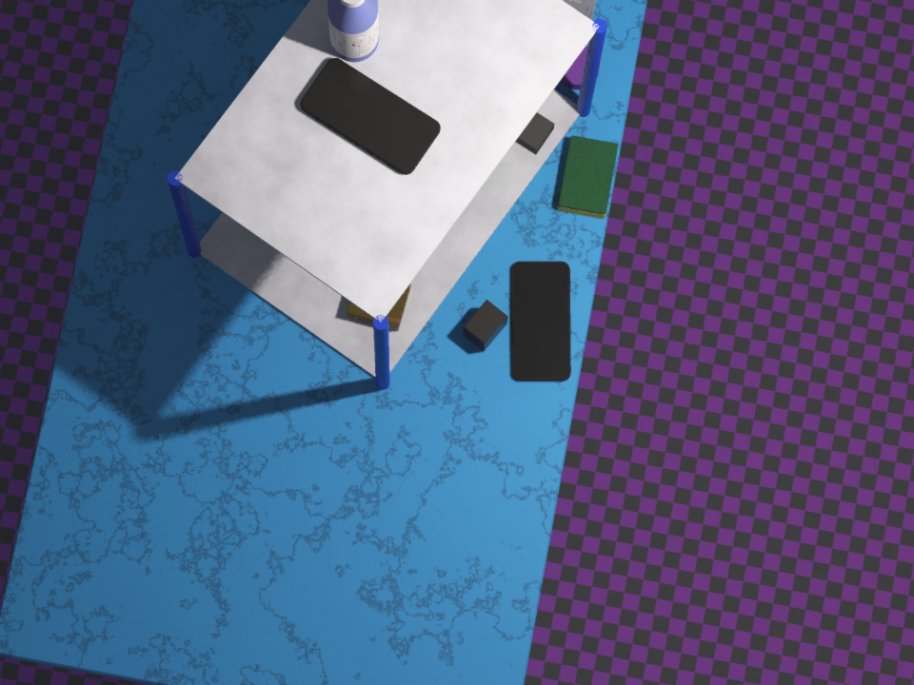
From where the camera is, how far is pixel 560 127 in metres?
3.716

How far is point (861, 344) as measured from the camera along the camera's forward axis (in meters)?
4.419

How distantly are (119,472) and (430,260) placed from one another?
44.9cm

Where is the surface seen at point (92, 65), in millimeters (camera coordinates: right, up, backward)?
(-533, 406, -4491)

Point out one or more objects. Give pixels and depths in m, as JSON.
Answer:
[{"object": "phone", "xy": [541, 322], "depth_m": 3.661}, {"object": "sponge", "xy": [587, 177], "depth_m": 3.682}]

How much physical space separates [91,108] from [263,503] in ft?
3.465

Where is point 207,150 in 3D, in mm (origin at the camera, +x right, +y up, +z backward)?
(-275, 211, -3373)

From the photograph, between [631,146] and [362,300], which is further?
[631,146]

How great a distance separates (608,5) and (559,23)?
14.09 inches

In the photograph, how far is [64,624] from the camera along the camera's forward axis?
3581 millimetres

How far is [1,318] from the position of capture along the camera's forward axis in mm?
4406

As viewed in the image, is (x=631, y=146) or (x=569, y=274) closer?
(x=569, y=274)

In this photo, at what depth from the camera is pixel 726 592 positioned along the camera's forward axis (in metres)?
4.338

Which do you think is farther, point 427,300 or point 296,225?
point 427,300

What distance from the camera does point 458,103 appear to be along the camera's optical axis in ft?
11.121

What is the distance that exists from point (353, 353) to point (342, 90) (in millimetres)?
396

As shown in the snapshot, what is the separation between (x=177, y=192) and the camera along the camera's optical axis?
11.130 feet

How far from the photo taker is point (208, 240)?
12.068ft
